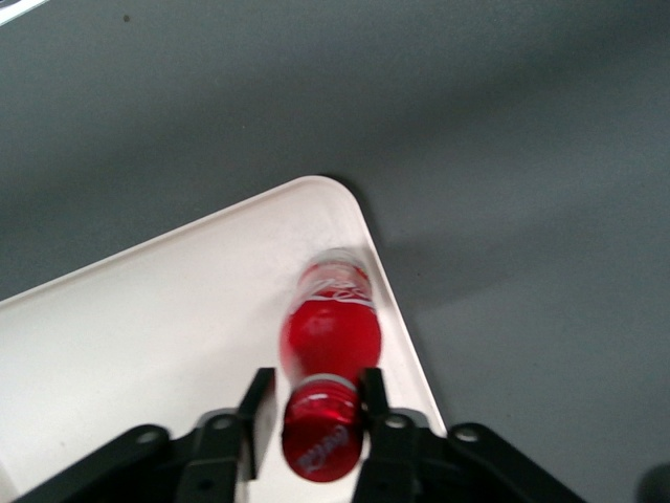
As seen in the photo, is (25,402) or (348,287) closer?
(348,287)

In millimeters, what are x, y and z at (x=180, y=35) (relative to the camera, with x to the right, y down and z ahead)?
(-112, -152, 281)

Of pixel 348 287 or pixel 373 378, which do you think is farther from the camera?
pixel 348 287

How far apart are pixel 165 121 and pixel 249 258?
4.57 inches

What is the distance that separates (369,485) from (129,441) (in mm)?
63

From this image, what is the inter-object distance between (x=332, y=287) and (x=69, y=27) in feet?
0.88

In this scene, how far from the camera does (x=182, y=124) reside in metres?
0.29

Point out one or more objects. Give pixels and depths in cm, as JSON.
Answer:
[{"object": "cap", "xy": [321, 435], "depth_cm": 12.4}, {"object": "bottle", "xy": [332, 330], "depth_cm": 17.6}]

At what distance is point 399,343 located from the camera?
0.31m

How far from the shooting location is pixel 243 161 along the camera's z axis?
29.4cm

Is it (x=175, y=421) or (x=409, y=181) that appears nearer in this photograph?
(x=409, y=181)

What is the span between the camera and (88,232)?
12.05 inches

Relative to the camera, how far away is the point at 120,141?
0.29 meters

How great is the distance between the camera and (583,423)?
1.050ft

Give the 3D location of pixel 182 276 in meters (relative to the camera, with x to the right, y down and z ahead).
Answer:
(-0.121, 0.019, 0.309)

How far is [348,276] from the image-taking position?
0.24 metres

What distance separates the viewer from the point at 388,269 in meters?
0.30

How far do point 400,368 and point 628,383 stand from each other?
180mm
